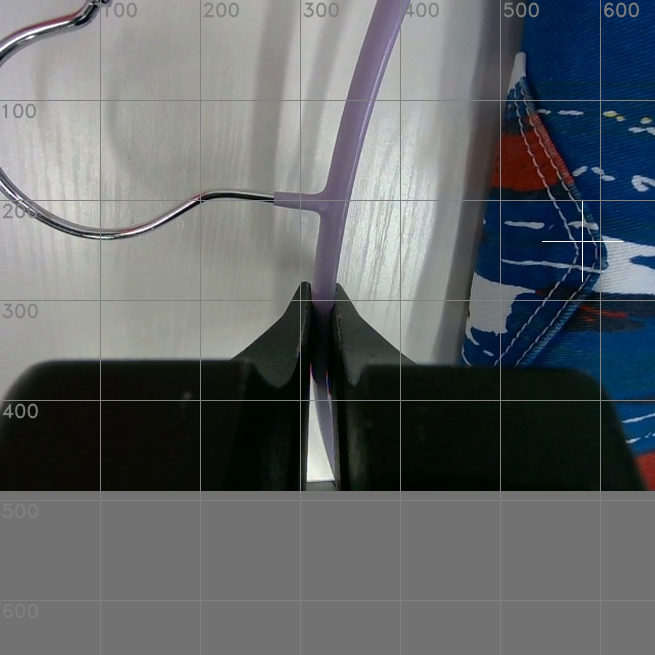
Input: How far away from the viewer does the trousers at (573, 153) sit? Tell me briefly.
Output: Approximately 12.5cm.
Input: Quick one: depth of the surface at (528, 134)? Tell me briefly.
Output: Looks like 13.3cm.
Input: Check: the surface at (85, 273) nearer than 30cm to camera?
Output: Yes.
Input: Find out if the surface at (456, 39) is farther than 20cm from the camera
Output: No.
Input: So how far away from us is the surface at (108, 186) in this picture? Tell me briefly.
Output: 13.5cm or so.
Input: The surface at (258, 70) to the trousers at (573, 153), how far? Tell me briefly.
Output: That's roughly 10.5cm.
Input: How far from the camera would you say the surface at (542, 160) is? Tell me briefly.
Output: The surface at (542, 160) sits about 13.1cm away.
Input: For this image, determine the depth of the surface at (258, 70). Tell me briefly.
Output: 13.4cm or so.
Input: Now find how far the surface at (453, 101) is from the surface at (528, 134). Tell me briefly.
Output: Around 3.2cm, point to point.
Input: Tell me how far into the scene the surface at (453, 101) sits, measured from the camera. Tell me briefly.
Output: It's 15.1cm away.
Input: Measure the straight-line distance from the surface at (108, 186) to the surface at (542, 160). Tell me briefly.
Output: Roughly 14.5cm.
